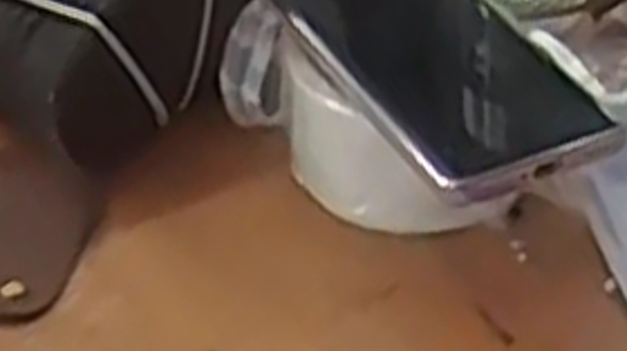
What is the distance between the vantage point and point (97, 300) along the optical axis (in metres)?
0.58

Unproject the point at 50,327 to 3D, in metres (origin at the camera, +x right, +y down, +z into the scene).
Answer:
(-0.095, 0.055, 0.567)

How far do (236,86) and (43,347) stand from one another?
5.44 inches

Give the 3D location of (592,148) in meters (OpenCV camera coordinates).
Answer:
(0.099, -0.009, 0.539)

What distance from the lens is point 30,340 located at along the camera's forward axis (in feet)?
1.84

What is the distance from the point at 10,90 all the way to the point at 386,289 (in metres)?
0.18

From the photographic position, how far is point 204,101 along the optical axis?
2.129 ft

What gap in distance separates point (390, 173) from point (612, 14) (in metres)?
0.19

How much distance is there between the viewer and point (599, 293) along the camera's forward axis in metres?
0.56

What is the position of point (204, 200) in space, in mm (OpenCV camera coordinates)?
(-43, 10, 622)

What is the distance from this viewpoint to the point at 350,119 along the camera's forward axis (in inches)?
22.90

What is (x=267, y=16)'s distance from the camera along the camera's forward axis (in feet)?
2.09

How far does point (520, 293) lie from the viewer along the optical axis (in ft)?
1.86

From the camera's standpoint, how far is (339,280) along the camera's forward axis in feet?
1.90

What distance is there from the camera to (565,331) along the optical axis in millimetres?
551

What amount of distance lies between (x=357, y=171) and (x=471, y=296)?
0.07 meters
